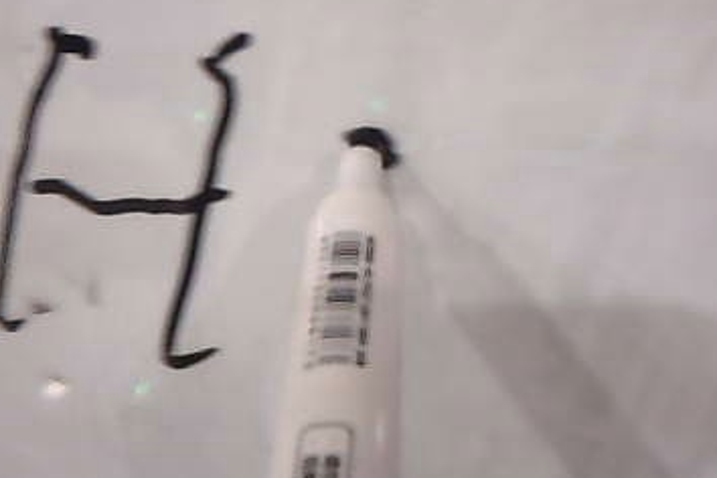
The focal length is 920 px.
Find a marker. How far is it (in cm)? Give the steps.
Pixel: (331, 410)
Endpoints: (275, 434), (397, 437)
Span in pixels = √((397 - 275)² + (437 - 434)²) = 122 px
True span ≈ 1.4 cm
Depth = focal length × true span / span in pixels = 920 × 1.4 / 122 = 10.6 cm
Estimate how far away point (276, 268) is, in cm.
17.1
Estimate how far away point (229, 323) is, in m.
0.179
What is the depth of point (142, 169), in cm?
17.4
